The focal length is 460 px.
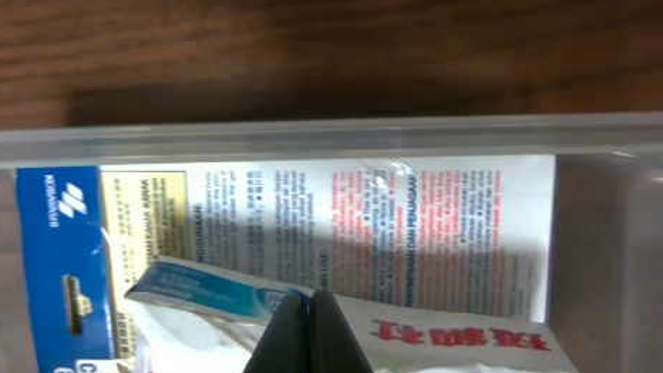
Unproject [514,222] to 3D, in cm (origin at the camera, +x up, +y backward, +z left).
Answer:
(-1.1, -14.5, -5.6)

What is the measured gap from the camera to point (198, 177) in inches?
5.49

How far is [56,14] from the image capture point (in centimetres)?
15.9

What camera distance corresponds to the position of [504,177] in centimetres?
14.1

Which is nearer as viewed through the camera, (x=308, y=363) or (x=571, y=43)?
(x=308, y=363)

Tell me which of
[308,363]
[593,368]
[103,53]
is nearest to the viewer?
[308,363]

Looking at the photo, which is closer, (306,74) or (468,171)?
(468,171)

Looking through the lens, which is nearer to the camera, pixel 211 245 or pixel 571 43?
pixel 211 245

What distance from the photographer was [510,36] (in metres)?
0.164

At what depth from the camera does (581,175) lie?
6.96 inches

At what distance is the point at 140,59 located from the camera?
164mm

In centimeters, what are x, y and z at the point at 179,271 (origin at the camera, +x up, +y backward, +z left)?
(-2.5, -13.6, 4.5)

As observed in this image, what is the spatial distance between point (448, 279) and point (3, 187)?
0.169m

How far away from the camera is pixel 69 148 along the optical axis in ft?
0.557

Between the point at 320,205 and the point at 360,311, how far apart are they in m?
0.033

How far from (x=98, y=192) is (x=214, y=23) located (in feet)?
0.234

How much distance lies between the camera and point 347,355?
0.069m

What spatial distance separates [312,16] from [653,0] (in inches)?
4.69

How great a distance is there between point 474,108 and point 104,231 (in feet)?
0.439

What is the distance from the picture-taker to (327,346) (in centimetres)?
7.1

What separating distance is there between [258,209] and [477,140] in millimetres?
85

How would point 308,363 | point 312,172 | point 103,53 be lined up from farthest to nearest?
1. point 103,53
2. point 312,172
3. point 308,363

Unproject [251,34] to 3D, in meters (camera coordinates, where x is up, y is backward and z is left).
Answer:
(0.055, -0.163, 0.029)
